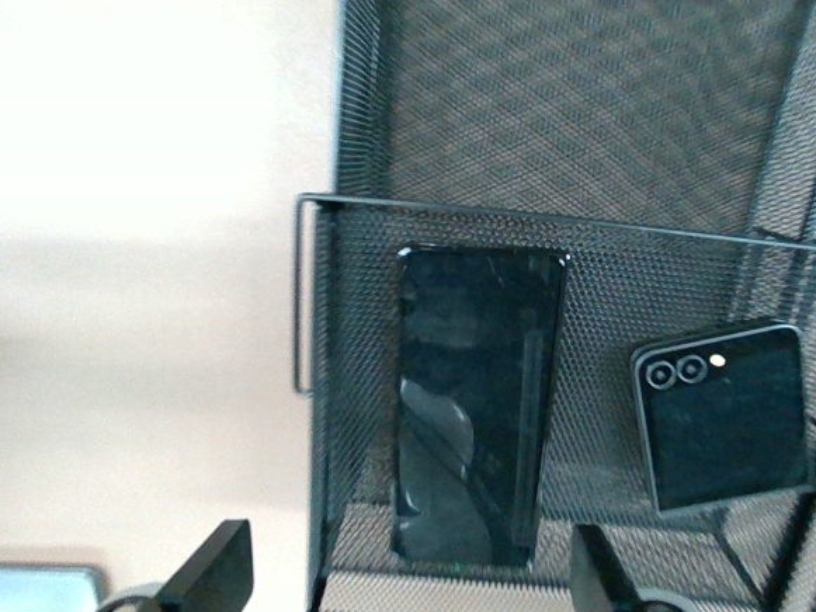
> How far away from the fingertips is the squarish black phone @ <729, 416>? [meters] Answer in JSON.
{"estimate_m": 0.155}
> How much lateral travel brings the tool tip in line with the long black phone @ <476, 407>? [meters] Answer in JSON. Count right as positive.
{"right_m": 0.023}
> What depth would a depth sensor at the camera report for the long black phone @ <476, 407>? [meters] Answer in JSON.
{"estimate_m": 0.252}
